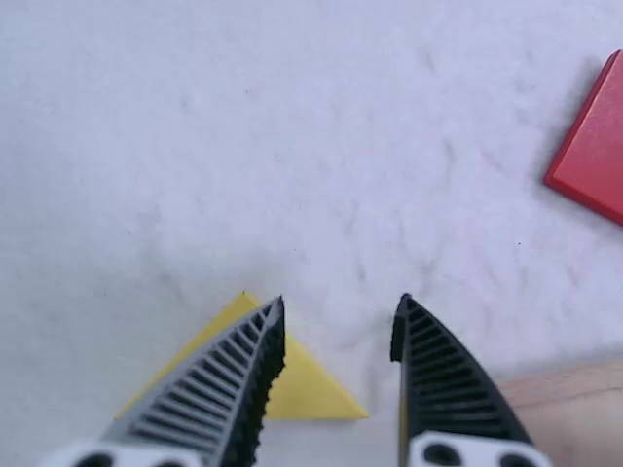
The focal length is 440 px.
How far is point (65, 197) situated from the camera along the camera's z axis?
0.188 metres

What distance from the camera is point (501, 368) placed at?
6.77 inches

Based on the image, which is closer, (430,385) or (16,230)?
(430,385)

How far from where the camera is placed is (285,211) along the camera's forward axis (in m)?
0.184

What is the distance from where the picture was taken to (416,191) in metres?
0.184

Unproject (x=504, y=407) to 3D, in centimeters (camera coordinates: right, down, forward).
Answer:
(3.8, 3.4, 8.6)

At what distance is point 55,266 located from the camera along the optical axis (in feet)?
0.601

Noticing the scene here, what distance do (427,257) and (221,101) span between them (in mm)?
111

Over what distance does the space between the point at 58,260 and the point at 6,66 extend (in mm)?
95

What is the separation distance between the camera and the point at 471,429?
0.269 feet

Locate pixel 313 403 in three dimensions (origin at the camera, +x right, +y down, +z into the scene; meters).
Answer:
(0.001, 0.065, 0.169)

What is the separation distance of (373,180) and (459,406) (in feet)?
0.373

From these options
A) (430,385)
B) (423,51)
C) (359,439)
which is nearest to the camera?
(430,385)

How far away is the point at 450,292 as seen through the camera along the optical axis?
0.177 metres

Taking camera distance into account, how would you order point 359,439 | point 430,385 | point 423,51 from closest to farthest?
point 430,385 < point 359,439 < point 423,51

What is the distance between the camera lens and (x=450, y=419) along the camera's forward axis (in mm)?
84

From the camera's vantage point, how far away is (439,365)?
9.9 cm

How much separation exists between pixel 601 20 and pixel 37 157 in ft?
0.835

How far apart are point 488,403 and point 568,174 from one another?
0.415 feet

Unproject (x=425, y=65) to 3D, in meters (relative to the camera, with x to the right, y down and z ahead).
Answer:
(0.050, -0.074, 0.193)

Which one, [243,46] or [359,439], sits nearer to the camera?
[359,439]

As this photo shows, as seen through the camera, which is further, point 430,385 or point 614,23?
point 614,23

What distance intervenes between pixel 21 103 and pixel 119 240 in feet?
0.260
